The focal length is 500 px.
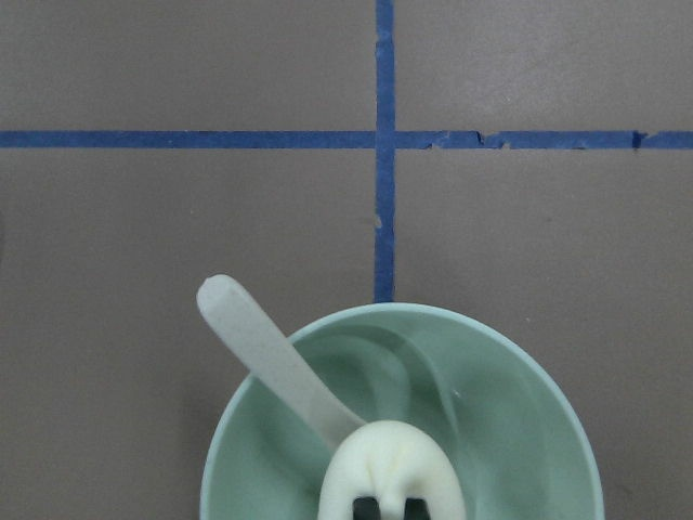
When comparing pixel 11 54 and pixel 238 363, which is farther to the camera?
pixel 11 54

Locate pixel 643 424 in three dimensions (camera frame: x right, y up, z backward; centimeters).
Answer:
(13.2, -7.4, -22.2)

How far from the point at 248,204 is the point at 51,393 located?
5.14 inches

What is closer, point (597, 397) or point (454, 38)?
point (597, 397)

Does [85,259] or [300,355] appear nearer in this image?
[300,355]

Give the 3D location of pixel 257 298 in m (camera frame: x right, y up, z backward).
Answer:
(-0.044, -0.019, -0.243)

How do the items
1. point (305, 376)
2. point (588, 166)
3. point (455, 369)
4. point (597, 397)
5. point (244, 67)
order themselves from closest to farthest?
point (305, 376)
point (455, 369)
point (597, 397)
point (588, 166)
point (244, 67)

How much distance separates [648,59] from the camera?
0.258 meters

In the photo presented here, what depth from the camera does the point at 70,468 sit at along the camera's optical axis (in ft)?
0.758

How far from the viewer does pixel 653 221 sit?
241mm

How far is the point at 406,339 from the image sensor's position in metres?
0.202

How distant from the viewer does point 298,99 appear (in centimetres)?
26.4

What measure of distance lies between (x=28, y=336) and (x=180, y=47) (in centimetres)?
17.0

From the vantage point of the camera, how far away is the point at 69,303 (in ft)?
0.812

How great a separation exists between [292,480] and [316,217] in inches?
4.76

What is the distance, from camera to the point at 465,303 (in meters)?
0.237

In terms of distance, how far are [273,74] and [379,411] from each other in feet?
0.592

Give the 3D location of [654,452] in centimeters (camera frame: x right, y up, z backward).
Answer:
(13.5, -8.5, -22.0)

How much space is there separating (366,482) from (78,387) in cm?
15.8

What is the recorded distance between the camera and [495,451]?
20.5 centimetres

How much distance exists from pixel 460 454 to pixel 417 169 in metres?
0.135

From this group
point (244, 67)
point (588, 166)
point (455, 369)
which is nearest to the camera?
point (455, 369)

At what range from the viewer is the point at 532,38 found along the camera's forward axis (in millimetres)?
264
